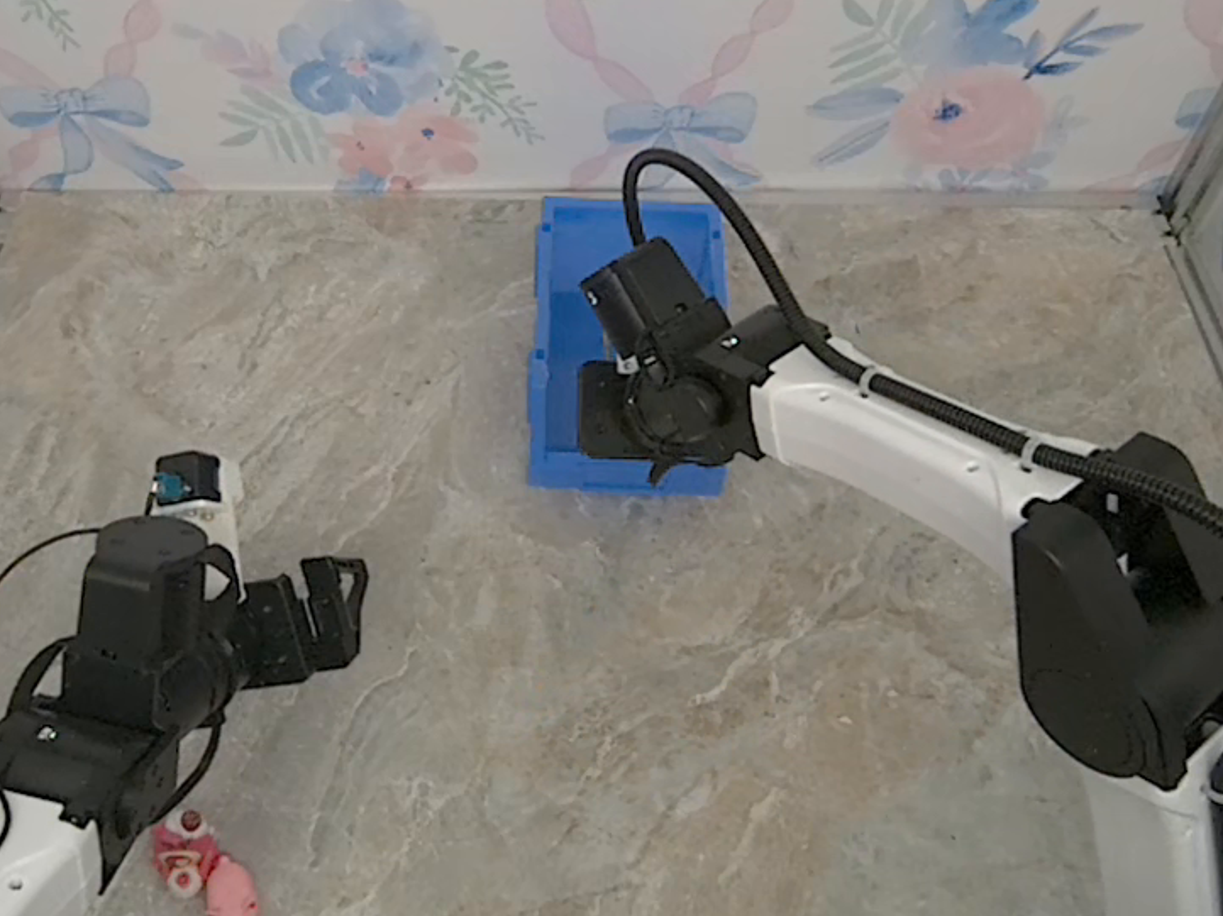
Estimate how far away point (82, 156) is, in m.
1.228
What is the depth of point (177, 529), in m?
0.676
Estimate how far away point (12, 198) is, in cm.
124.4
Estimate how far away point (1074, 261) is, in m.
1.180
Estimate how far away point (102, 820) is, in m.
0.571
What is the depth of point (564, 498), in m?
1.018
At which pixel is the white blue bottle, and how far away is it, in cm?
(192, 485), 74.3 cm
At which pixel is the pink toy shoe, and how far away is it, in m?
(183, 852), 0.806 m
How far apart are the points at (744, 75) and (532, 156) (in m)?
0.214
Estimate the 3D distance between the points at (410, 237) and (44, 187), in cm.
37.4
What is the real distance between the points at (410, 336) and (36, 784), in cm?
60.2
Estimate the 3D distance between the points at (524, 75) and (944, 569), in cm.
55.8
